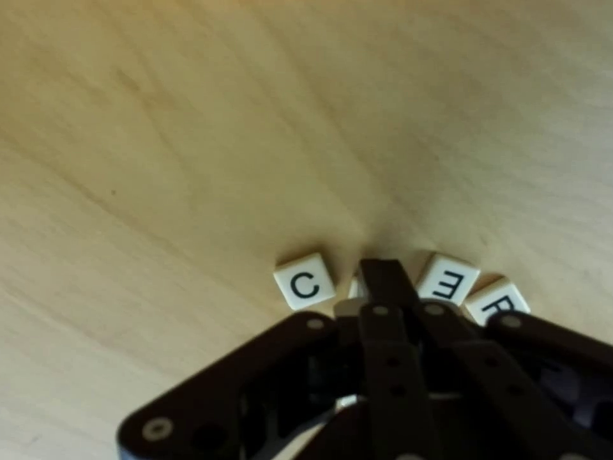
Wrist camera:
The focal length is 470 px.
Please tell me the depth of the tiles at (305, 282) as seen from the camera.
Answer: 17.2 cm
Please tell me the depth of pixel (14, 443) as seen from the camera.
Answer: 21.1 cm
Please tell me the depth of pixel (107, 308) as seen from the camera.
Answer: 17.8 cm
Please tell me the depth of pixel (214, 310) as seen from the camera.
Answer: 18.0 cm
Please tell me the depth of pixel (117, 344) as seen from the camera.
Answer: 18.6 cm
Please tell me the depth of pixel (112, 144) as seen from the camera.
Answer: 14.9 cm
